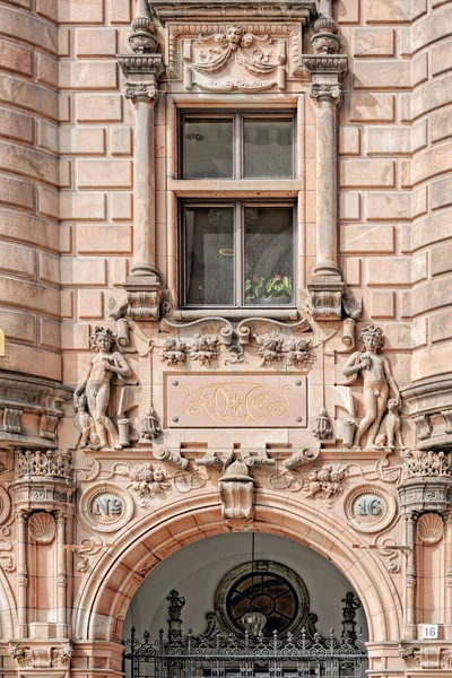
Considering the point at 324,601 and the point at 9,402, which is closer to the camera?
the point at 9,402

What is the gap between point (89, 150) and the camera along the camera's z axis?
952 inches

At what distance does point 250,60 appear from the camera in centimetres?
2420

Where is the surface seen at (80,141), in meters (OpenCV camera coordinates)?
(-1.88, -2.55, 24.22)

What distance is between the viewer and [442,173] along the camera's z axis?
23547 mm

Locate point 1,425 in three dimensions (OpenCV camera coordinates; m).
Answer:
(-2.75, 1.06, 22.92)

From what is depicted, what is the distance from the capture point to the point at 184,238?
80.1ft

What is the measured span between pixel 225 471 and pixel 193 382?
3.95ft

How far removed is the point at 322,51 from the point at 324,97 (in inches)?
23.9

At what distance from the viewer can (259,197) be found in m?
24.3

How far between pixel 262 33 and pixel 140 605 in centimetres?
887

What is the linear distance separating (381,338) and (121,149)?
4154 millimetres

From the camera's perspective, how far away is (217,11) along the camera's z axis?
79.3ft

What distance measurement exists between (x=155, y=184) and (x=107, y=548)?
15.4 ft

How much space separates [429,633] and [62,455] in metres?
5.07

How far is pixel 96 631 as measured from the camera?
2350cm

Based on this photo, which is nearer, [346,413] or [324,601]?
[346,413]

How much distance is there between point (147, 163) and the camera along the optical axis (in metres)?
24.0

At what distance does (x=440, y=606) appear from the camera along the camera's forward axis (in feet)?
75.9

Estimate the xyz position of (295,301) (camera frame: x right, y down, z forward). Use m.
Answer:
(0.90, -0.49, 24.09)
